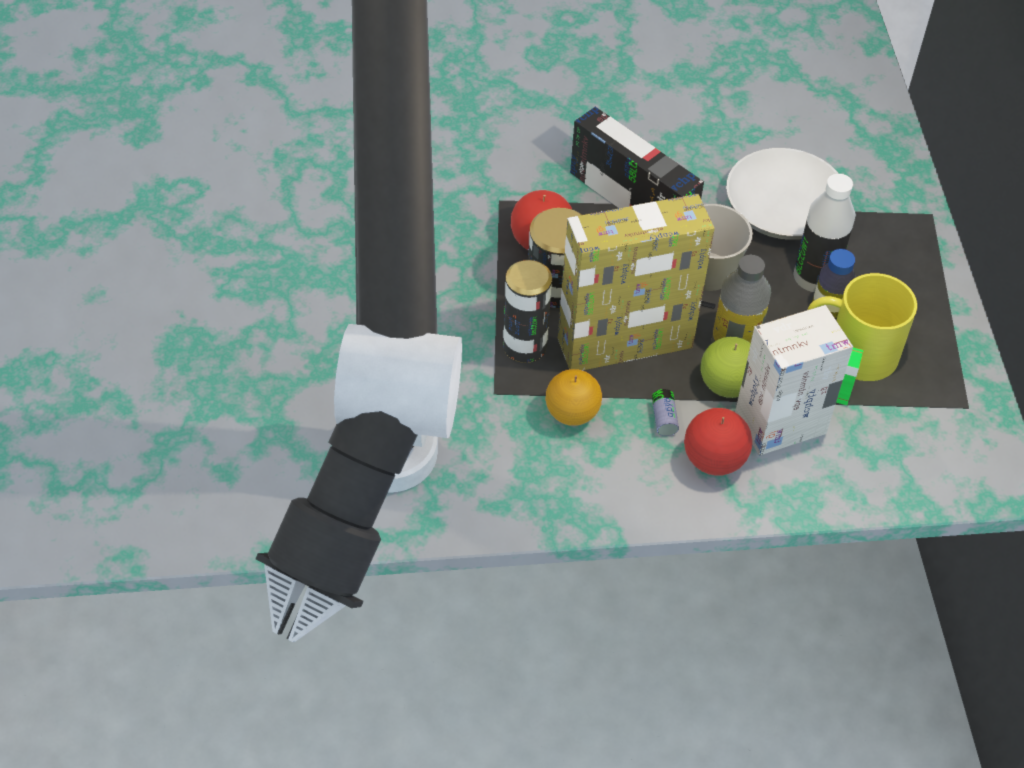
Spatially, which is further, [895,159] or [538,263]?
[895,159]

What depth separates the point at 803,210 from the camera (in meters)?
2.196

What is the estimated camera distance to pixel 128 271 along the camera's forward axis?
2.105 metres

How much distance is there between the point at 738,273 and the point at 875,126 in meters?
0.476

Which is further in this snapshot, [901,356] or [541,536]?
[901,356]

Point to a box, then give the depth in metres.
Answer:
(625, 164), 2.127 metres

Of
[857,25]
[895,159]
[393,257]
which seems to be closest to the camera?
[393,257]

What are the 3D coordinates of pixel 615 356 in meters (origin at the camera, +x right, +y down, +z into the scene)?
(0.124, -0.033, 2.024)

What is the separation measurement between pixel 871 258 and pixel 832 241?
13.5 centimetres

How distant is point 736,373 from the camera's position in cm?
196.2

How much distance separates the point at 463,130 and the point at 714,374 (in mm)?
542

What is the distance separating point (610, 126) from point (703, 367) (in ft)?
1.192

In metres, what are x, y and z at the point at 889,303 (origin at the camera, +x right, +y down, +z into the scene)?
(0.456, -0.097, 2.033)

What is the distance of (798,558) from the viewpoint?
2838mm

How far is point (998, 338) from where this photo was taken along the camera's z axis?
2.438 metres

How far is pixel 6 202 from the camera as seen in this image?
2169 millimetres

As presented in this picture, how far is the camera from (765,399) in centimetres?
189.4

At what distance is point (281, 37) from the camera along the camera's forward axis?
93.59 inches

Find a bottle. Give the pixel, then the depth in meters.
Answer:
(742, 300), 1.963 meters
